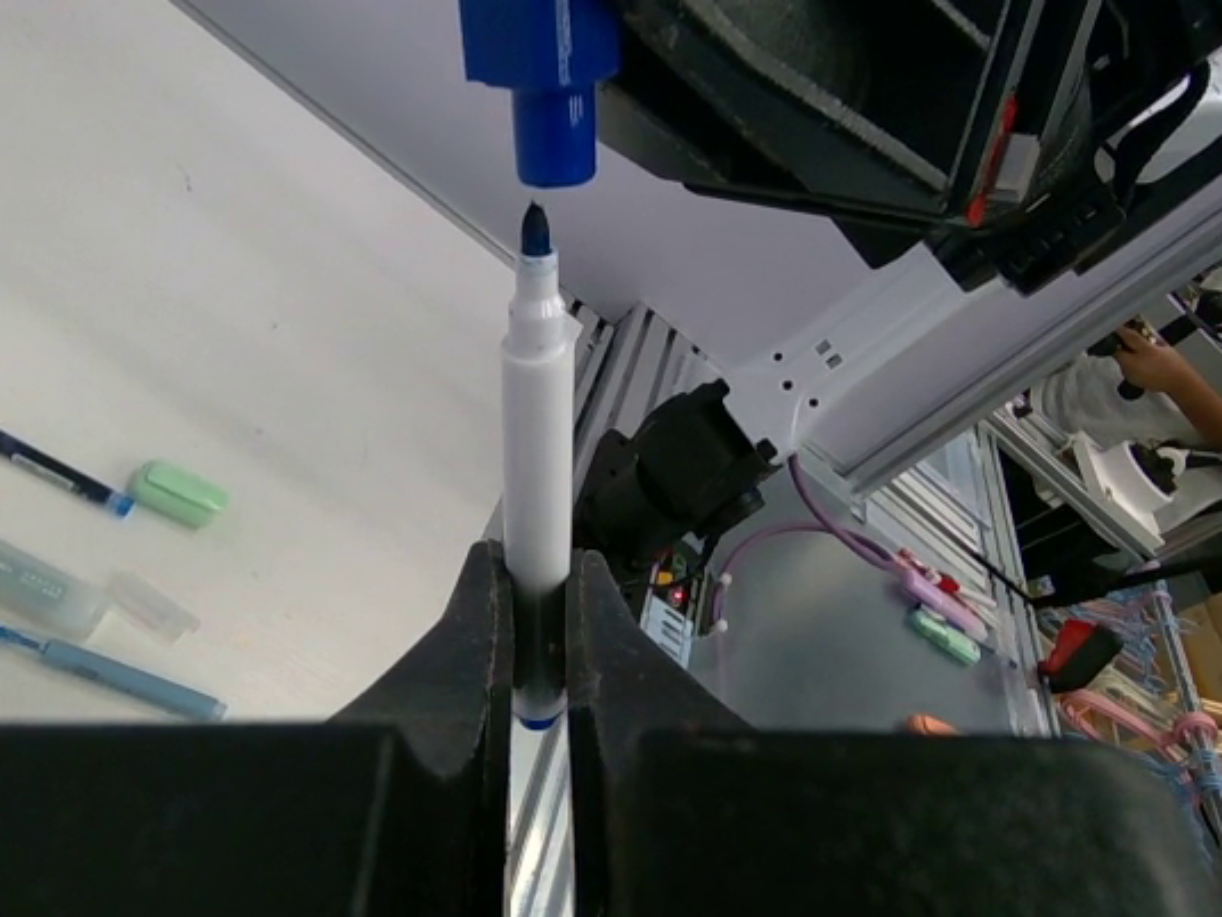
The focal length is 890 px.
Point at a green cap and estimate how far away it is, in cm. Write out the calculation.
Position in the image: (160, 487)
Endpoints: (135, 475), (221, 512)
Size in the image = √((221 - 135)² + (512 - 475)²) = 94 px
True size ≈ 4.5 cm
Distance = focal length · true size / size in the image = 890 · 4.5 / 94 = 42.6 cm
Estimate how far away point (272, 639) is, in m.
0.452
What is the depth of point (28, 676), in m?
0.374
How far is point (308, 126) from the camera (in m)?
0.728
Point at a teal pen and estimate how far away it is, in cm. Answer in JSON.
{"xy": [99, 669], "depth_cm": 38.6}
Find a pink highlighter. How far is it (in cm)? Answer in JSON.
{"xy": [915, 582], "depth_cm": 85.6}
